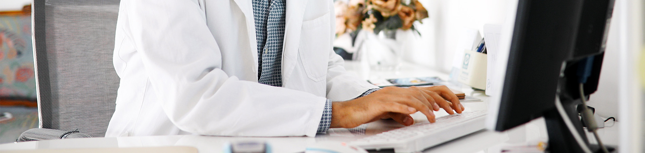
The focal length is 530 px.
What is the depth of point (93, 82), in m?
1.265
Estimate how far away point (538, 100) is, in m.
0.768
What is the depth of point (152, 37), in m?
0.926
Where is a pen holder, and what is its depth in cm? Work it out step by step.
Position in the image: (474, 70)
Edges: (473, 51), (475, 88)
Size in pixels = √((475 - 473)² + (88 - 51)²) = 37 px
Actual size ≈ 9.5 cm
Distance = focal length · actual size / size in pixels = 530 · 9.5 / 37 = 136.1 cm
